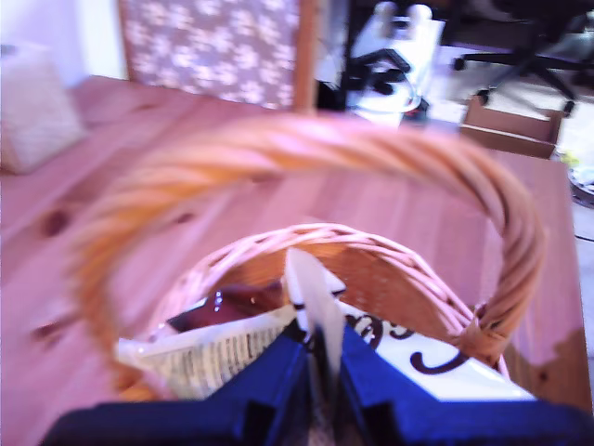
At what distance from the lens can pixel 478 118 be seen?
7.938ft

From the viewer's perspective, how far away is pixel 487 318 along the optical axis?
0.195 m

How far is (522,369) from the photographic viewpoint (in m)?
0.340

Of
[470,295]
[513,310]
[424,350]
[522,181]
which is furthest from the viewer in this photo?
[522,181]

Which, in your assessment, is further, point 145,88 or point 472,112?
point 472,112

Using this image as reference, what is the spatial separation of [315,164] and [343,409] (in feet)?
0.186

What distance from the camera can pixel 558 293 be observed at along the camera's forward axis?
1.309ft

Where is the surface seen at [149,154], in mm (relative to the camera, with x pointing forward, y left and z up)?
(551, 201, 96)

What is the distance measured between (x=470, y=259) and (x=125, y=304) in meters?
0.335

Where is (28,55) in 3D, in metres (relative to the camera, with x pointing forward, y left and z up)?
(0.487, 0.319, 0.201)

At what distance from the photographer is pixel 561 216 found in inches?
18.94

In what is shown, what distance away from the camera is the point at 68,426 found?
2.18 inches

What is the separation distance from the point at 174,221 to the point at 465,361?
0.387 m

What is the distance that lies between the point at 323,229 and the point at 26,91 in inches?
16.91

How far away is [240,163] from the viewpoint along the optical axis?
0.348 feet

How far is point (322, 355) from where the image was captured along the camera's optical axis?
0.107 metres

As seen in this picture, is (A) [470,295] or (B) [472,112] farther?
(B) [472,112]

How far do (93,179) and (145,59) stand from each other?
27.2 centimetres

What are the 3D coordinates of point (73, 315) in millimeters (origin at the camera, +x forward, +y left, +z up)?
(373, 203, -77)

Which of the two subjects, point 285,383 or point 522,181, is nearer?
point 285,383

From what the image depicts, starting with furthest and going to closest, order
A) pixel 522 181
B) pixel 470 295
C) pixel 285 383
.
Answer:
pixel 522 181
pixel 470 295
pixel 285 383

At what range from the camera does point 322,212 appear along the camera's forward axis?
0.476 meters

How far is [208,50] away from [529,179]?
1.595 ft
